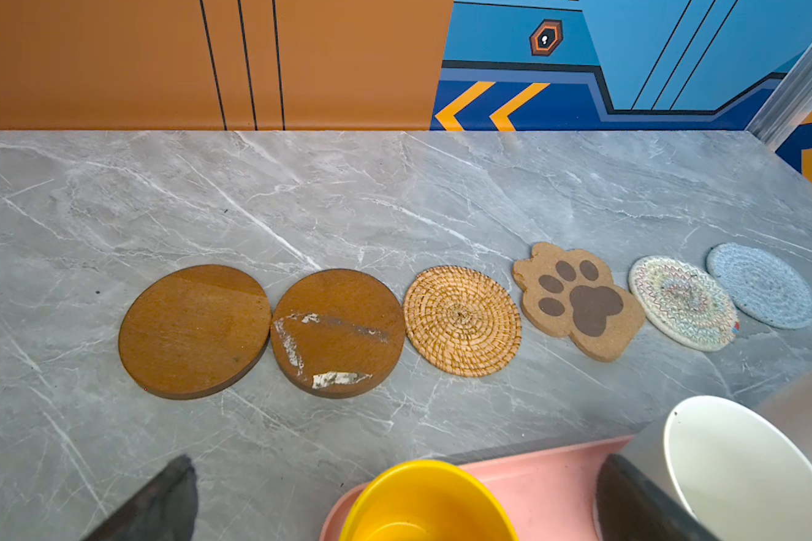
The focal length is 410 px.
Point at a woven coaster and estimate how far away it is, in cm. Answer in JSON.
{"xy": [689, 307], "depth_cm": 40.5}
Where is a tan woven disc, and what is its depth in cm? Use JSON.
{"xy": [464, 325], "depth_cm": 36.1}
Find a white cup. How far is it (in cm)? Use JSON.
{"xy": [721, 460], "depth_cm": 24.0}
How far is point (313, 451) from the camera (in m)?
0.28
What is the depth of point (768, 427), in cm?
22.1
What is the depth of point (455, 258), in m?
0.42
